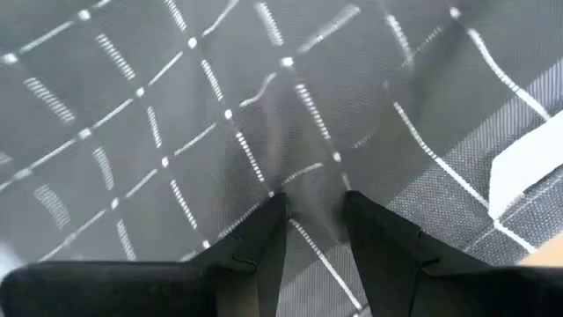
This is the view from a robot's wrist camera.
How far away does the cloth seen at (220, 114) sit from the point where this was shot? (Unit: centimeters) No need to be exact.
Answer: About 12 centimeters
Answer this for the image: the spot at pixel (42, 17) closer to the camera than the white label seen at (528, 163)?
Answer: No
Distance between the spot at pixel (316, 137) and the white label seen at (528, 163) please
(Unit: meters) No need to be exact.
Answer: About 0.07 meters
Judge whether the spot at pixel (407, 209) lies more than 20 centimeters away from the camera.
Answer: No
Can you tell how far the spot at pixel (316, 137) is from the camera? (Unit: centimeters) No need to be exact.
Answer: About 11 centimeters
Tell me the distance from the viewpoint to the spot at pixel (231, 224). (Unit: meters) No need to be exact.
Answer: About 0.12 meters
